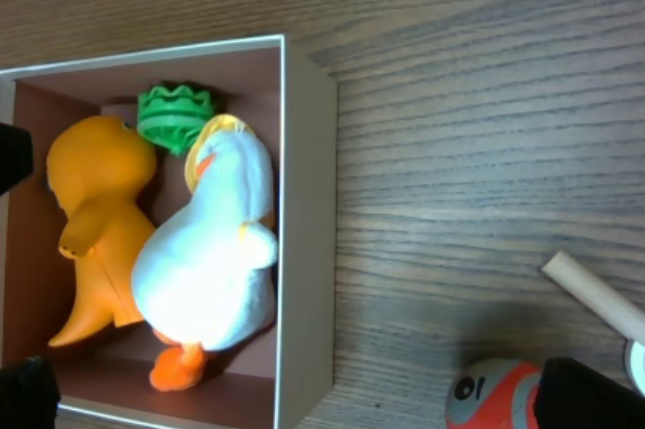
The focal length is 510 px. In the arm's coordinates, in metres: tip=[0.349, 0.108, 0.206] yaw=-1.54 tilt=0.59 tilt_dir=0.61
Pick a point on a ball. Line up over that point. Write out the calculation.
Ball: at (505, 421)
Where the gripper would land: (416, 279)
Offset right in the image ≈ 0.044 m
Offset up in the image ≈ -0.054 m
Image right, in the arm's axes = (cos(yaw), sin(yaw)) = (cos(-1.54), sin(-1.54)) = (0.031, -1.000)
Image up, in the arm's axes = (-sin(yaw), cos(yaw)) = (1.000, 0.031)
Move = offset right * image right + offset up * image up = 0.044 * (0.031, -1.000) + (-0.054) * (1.000, 0.031) = (-0.053, -0.046) m
New position = tip + move = (0.349, 0.108) + (-0.053, -0.046) = (0.296, 0.062) m
Length of the move = sqrt((-0.053)^2 + (-0.046)^2) = 0.070 m
Lined up before moving (within 0.02 m)? 0.070 >= 0.02, so no
